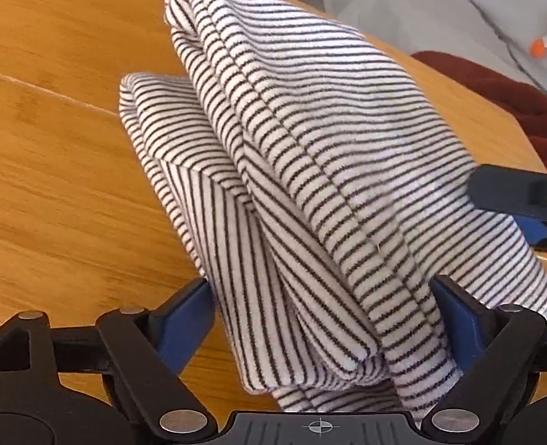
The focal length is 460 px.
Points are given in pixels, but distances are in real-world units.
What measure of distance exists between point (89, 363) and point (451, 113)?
427mm

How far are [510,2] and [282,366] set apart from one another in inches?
68.12

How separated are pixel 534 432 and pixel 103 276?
15.0 centimetres

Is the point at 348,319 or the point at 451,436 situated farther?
the point at 348,319

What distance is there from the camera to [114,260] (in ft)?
0.56

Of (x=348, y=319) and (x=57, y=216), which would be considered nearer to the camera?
(x=348, y=319)

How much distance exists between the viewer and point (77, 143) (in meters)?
0.20

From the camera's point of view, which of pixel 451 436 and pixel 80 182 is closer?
pixel 451 436

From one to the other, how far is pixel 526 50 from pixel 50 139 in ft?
4.91

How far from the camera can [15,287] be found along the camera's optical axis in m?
0.14

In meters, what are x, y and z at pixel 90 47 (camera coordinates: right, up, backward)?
(-0.108, 0.098, -0.238)

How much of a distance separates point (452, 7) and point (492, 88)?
0.73m

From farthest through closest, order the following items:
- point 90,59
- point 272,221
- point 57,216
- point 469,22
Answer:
1. point 469,22
2. point 90,59
3. point 57,216
4. point 272,221

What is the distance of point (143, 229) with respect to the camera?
18.6cm

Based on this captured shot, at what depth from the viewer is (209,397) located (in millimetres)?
156

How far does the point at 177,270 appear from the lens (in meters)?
0.18

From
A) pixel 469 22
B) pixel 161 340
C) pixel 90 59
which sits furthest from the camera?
pixel 469 22

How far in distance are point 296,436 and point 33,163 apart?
16.6 centimetres

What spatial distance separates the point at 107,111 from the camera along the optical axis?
0.709ft

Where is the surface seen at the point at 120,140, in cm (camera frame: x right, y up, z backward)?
(-7.3, 3.7, -20.9)

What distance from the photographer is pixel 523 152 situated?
474 millimetres

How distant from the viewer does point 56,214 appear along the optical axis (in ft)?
0.55

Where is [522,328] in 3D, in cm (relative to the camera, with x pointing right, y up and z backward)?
(4.9, -2.2, -8.1)
